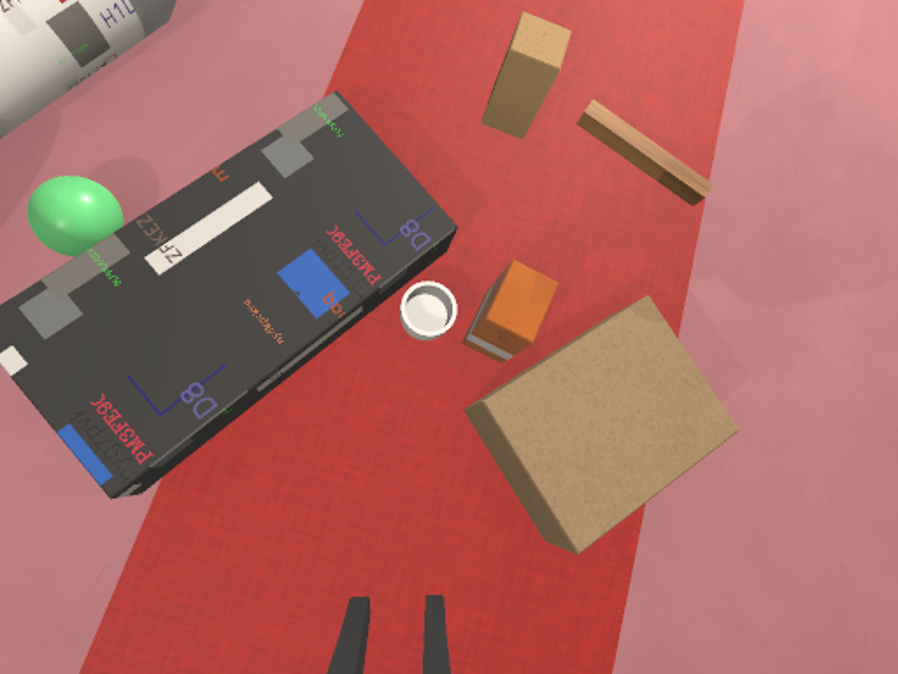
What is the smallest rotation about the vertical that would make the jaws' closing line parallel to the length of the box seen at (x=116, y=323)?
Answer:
Approximately 41°
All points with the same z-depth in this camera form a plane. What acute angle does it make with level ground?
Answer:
Approximately 16°
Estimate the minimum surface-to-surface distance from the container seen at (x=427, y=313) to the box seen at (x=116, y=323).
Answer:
Approximately 6 mm
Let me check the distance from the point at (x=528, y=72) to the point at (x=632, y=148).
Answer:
Approximately 95 mm
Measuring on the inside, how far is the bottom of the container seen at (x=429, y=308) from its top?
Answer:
Approximately 15 mm
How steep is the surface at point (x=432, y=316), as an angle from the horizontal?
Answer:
Approximately 0°
